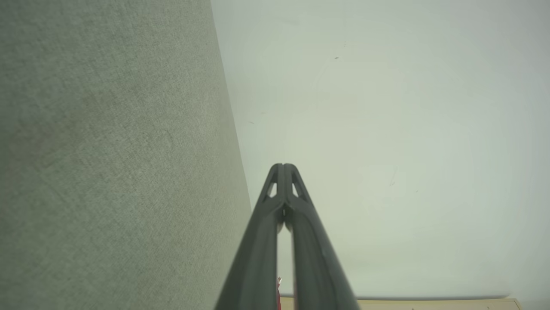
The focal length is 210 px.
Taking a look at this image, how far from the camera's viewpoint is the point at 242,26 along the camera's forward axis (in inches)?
19.52

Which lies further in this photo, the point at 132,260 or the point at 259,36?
the point at 259,36

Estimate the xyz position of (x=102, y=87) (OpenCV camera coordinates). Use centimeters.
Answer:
(-11.5, -5.1, 13.3)

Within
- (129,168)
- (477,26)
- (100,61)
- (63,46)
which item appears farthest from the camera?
(477,26)

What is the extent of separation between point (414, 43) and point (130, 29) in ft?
1.855

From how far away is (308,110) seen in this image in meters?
0.584

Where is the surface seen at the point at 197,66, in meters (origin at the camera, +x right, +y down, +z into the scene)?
(-0.101, -0.126, 0.266)

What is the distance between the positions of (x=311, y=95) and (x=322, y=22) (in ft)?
0.559

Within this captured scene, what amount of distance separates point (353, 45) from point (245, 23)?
269 mm

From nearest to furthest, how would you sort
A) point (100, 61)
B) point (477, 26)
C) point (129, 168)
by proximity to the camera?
point (100, 61)
point (129, 168)
point (477, 26)

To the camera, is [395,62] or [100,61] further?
[395,62]

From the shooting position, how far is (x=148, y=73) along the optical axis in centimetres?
17.2

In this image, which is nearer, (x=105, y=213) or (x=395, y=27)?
(x=105, y=213)

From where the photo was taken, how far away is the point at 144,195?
171 millimetres

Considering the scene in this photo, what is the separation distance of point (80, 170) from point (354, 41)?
1.864 ft

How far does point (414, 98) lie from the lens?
52.9 centimetres

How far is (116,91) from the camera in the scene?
143mm

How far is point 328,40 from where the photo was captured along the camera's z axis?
19.70 inches

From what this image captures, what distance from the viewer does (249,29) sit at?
0.499m

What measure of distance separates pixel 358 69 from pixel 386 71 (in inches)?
2.76

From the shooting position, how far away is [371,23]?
1.536 ft

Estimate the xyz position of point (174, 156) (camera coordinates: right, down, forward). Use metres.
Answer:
(-0.104, -0.008, 0.211)

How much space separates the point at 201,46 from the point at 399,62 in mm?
466
